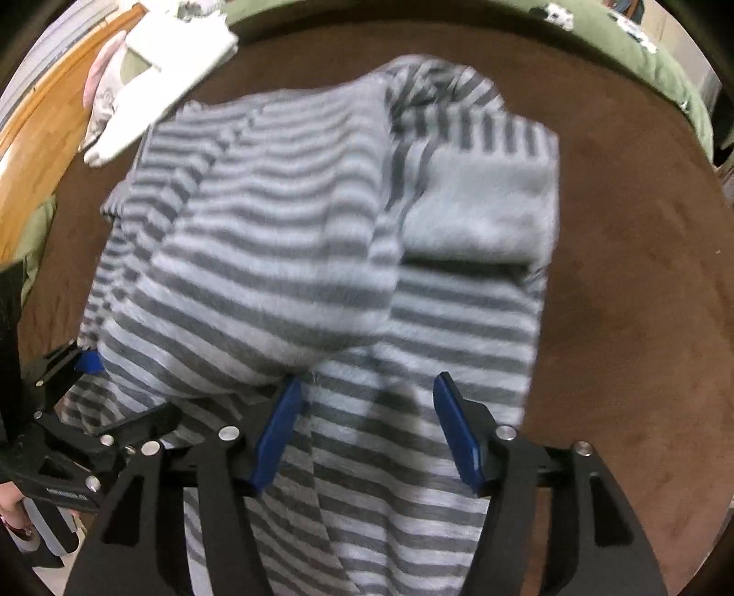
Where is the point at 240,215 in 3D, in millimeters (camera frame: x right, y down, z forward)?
(-71, -51, 144)

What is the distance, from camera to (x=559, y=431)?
0.123 meters

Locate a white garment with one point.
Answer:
(152, 69)

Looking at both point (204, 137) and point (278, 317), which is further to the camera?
point (204, 137)

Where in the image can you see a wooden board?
(32,124)

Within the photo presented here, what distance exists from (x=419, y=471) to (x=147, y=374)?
0.527 ft

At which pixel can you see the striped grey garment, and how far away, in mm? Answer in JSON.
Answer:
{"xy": [294, 257], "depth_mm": 124}

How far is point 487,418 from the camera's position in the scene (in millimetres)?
81

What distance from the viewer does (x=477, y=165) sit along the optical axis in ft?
0.522

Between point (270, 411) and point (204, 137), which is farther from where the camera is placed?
point (204, 137)

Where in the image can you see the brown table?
[642,257]

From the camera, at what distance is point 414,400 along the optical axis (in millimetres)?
138

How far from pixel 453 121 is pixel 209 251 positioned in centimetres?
20.2

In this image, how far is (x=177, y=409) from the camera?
140mm

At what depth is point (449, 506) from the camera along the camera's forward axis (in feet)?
0.378

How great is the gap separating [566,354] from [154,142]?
0.384 meters

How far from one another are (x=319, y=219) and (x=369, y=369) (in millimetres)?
80

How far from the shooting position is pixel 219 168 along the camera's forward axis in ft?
0.559

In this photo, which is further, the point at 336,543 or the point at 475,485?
the point at 336,543

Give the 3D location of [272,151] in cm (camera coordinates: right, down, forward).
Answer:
(-6.3, -10.4, 16.4)

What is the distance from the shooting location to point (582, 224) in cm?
16.5
